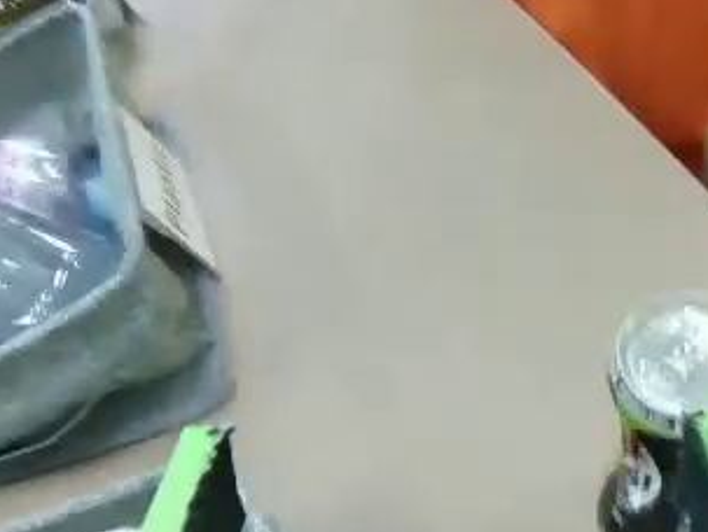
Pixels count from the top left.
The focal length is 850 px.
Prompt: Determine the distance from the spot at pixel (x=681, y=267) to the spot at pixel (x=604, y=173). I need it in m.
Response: My estimate is 0.09 meters.

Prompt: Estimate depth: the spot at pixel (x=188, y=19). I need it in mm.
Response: I'd estimate 742 millimeters.

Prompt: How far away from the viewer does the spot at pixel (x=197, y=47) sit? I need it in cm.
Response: Close to 71 centimeters.

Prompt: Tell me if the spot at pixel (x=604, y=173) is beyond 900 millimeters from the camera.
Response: No

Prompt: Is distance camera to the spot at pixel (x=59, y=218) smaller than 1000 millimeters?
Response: Yes

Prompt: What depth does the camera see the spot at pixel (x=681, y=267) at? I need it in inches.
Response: About 18 inches from the camera.

